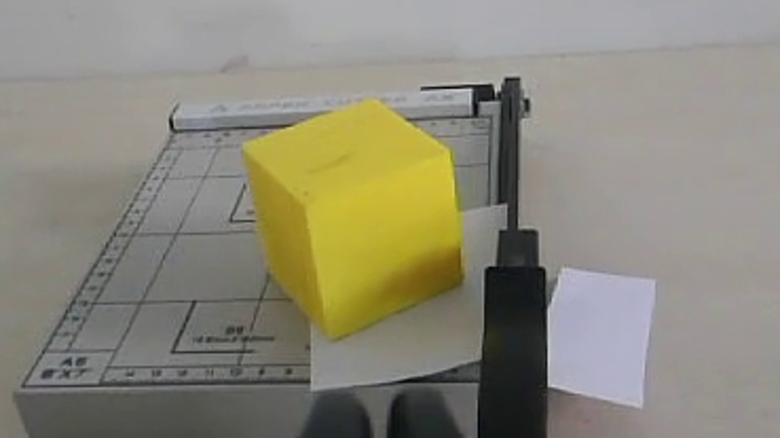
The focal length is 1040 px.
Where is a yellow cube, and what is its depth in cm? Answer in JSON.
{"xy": [351, 187], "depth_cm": 37.0}
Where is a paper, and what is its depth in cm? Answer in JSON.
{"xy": [601, 314], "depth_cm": 38.2}
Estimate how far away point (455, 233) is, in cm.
40.2
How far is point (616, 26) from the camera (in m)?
0.667
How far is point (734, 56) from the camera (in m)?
0.651
